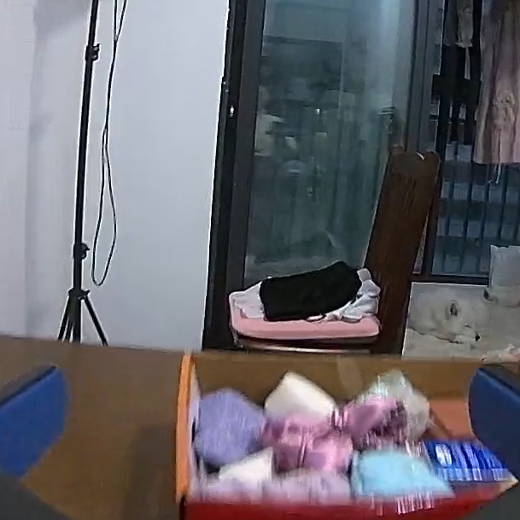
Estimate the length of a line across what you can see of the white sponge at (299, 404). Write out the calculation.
Real size ≈ 5.1 cm
Edge pixels: (274, 388), (328, 423)
Apparent size = sqrt((328 - 274)^2 + (423 - 388)^2) = 64 px
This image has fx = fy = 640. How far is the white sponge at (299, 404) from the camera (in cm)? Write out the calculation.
Depth = focal length * real size / apparent size = 640 * 5.1 / 64 = 51.0 cm
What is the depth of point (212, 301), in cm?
200.2
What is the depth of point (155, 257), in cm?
191.6
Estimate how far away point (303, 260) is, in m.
2.19
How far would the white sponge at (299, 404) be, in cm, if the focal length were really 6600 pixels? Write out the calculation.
Depth = focal length * real size / apparent size = 6600 * 5.1 / 64 = 525.9 cm
